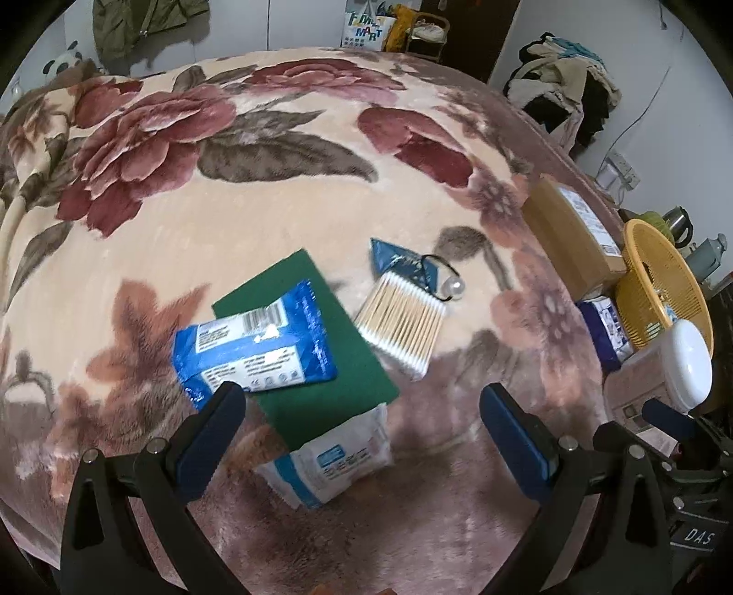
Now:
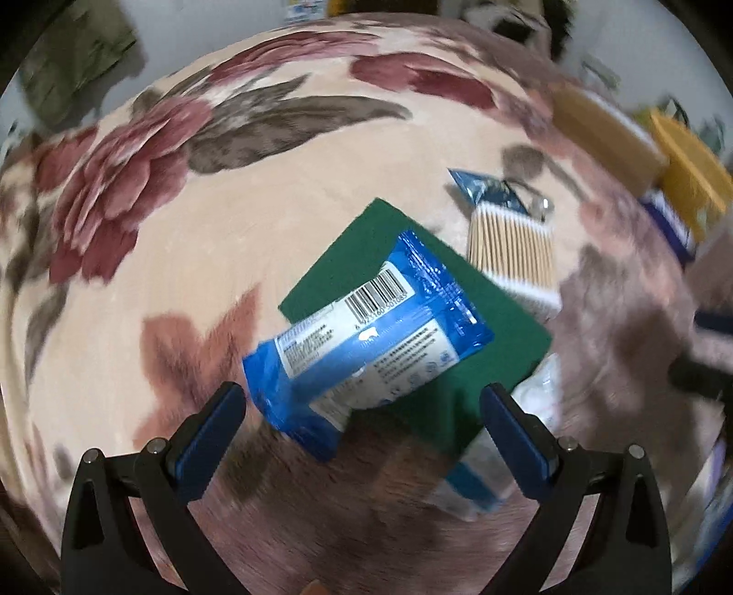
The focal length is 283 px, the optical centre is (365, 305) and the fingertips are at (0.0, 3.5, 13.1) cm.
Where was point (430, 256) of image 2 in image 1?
[313, 303]
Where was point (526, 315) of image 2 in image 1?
[381, 369]
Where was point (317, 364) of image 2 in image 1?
[213, 349]
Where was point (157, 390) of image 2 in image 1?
[117, 335]
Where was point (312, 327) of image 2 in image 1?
[220, 325]
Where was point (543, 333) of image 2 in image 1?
[392, 387]
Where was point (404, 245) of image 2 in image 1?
[297, 290]
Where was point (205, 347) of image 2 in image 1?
[159, 316]
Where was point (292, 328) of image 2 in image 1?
[210, 322]
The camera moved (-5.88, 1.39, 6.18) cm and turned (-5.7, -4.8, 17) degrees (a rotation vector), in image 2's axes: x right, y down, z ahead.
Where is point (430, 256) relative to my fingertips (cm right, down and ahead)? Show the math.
Match in image 1: (313, 303)
Lens distortion: small
Without the rotation = (313, 303) rotated by (5.7, 4.8, -17) degrees = (334, 287)
Parallax in x = 334 - 430 = -96 px
Pixels from centre = 334 - 365 = -31 px
Depth = (focal length * move right - pixels from centre * move ahead) / parallax = (283 * (-5.88) - (-31) * 6.18) / (-96) = (-1664.04 - (-191.58)) / (-96) = -1472.46 / (-96) = 15.3 cm
Right of the camera = (x - centre x) * depth / focal length = (430 - 365) * 15.3 / 283 = 3.5 cm
Down from the camera = (y - centre y) * depth / focal length = (256 - 305) * 15.3 / 283 = -2.6 cm
Offset = (right, down, depth) - fingertips = (3.5, -2.6, 15.3) - (0.0, 3.5, 13.1) = (3.5, -6.1, 2.2) cm
Would the fingertips close on that exact spot? no
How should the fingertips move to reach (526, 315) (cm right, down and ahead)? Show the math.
Match in image 1: (381, 369)
Lens distortion: too large to triangulate
Depth by eye ≈ 15.4 cm
Right of the camera ≈ 9.9 cm
Down from the camera ≈ 0.6 cm
Offset = (right, down, depth) - fingertips = (9.9, 0.6, 15.4) - (0.0, 3.5, 13.1) = (9.9, -2.9, 2.3) cm
Would the fingertips close on that exact spot? no
